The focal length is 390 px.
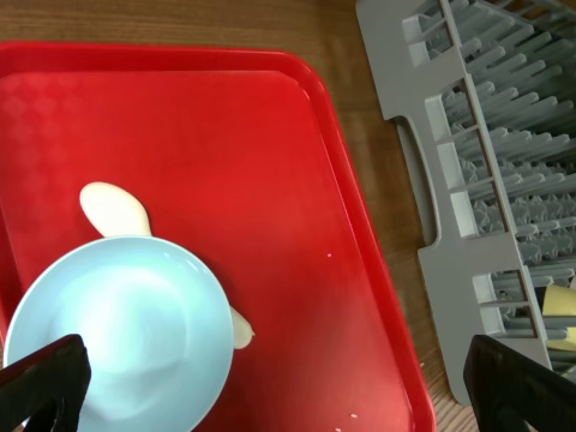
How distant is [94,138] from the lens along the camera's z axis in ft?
0.887

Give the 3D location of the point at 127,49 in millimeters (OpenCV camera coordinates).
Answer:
(-118, -123, 283)

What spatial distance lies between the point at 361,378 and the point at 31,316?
0.865 ft

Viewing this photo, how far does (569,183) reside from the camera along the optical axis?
0.583 metres

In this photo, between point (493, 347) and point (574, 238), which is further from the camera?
point (574, 238)

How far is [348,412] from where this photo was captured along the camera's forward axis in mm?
329

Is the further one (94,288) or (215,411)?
(215,411)

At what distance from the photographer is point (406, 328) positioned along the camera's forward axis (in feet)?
1.210

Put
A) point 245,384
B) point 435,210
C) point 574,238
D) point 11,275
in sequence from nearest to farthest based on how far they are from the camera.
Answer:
point 11,275
point 245,384
point 435,210
point 574,238

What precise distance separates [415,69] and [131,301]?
1.181 feet

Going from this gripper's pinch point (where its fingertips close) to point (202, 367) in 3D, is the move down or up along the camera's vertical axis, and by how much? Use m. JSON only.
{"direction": "down", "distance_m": 0.063}

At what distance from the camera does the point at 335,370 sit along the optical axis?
0.332 metres

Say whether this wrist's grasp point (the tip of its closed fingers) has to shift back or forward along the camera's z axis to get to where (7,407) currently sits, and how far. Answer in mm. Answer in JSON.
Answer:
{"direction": "back", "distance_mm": 28}

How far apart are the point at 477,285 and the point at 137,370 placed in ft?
1.016

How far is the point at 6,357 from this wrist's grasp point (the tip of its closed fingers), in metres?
0.160

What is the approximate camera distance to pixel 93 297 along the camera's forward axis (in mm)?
239

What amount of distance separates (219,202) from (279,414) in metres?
0.170

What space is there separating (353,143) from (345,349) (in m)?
0.210

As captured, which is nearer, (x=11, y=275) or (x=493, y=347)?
(x=493, y=347)

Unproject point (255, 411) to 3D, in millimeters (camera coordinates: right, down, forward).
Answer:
(-24, 144, 286)

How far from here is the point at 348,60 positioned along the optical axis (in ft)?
1.464

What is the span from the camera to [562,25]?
633 mm

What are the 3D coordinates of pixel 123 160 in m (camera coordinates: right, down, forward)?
(-0.119, -0.040, 0.278)

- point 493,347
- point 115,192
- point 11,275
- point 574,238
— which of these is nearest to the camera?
point 493,347

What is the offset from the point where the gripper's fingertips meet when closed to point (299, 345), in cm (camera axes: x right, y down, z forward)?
(1.2, 7.2, 22.4)

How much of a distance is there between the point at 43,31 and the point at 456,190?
377 mm

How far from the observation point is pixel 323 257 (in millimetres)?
354
